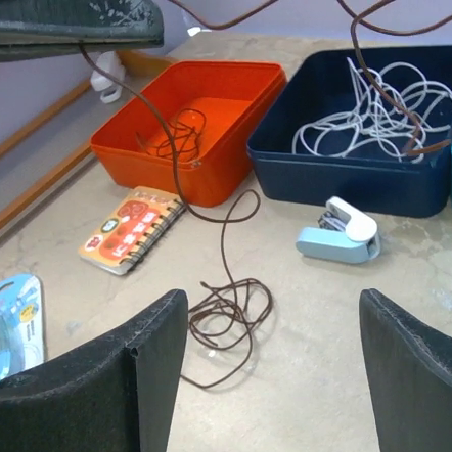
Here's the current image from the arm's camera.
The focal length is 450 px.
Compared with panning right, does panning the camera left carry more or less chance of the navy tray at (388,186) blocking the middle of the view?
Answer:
Less
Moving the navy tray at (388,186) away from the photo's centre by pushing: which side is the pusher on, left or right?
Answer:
Left
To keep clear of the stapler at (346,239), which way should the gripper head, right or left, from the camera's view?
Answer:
Left
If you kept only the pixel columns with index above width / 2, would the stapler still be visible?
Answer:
Yes
